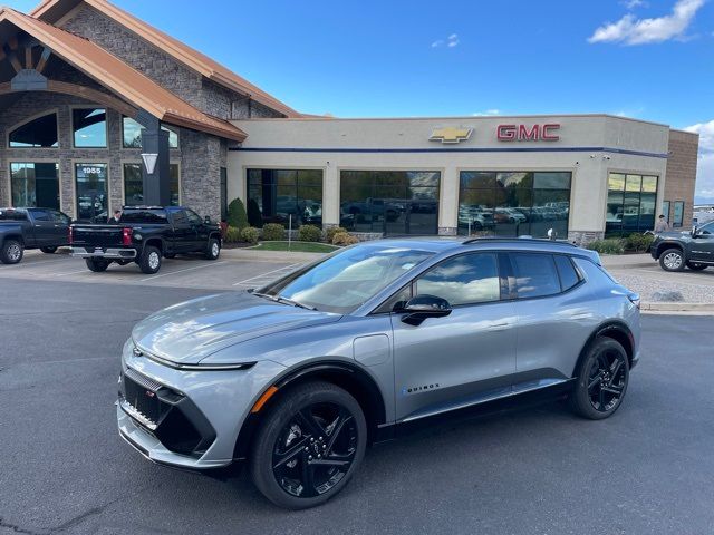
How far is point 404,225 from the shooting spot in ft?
81.4

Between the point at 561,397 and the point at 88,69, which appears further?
the point at 88,69

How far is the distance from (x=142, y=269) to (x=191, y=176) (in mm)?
9847

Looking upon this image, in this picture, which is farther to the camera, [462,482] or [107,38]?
[107,38]

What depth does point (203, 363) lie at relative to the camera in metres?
3.03

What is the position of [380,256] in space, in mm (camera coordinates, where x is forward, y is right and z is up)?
(4340, 194, 86)

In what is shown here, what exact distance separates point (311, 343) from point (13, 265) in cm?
1593

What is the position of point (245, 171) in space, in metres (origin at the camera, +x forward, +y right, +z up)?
(25.55, -5.28, 4.59)

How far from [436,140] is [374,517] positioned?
22013 millimetres

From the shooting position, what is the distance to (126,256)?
45.7ft

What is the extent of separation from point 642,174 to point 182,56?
20.9m

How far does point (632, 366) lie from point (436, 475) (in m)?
2.57

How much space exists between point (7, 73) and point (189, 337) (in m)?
25.8

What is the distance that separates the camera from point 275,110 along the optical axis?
30500mm

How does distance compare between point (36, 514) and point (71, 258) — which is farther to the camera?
point (71, 258)

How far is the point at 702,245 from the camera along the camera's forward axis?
1645 centimetres

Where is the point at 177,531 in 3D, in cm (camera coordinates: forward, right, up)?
(301, -100, -148)

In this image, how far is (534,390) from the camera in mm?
4297

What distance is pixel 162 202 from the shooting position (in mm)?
19562

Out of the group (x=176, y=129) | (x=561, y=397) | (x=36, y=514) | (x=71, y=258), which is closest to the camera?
(x=36, y=514)

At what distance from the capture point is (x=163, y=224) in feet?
50.0

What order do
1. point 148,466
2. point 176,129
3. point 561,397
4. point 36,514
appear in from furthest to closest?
point 176,129
point 561,397
point 148,466
point 36,514

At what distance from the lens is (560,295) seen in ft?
15.0
